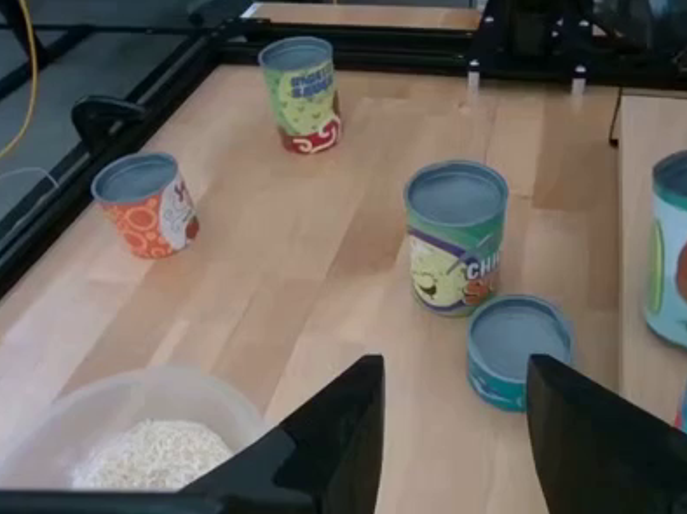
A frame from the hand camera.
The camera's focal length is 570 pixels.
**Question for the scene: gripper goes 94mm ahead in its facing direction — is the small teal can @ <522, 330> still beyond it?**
yes

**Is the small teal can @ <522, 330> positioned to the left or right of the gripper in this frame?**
right

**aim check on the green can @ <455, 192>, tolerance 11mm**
no

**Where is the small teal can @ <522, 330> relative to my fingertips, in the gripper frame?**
63mm to the right, 92mm down, 215mm forward

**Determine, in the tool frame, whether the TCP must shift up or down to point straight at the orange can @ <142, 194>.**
down

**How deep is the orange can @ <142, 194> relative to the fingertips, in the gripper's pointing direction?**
328mm

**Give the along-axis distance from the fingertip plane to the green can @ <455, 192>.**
255mm

